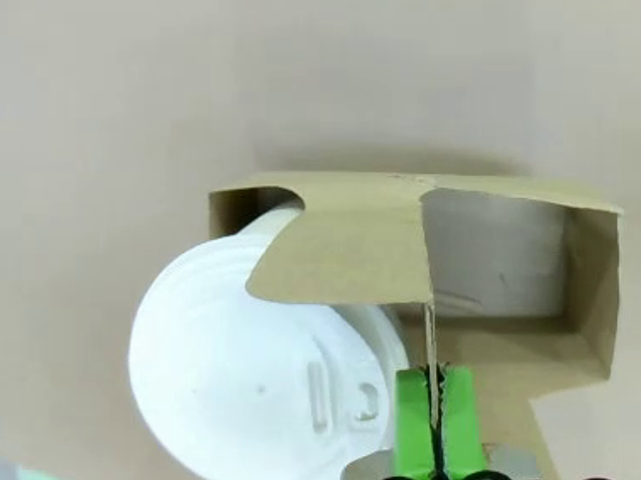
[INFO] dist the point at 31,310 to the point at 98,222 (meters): 0.102
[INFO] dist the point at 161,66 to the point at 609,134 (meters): 0.326
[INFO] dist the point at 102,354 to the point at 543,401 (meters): 0.350
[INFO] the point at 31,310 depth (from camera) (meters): 0.471
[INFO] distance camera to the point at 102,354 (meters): 0.469
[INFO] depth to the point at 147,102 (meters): 0.433
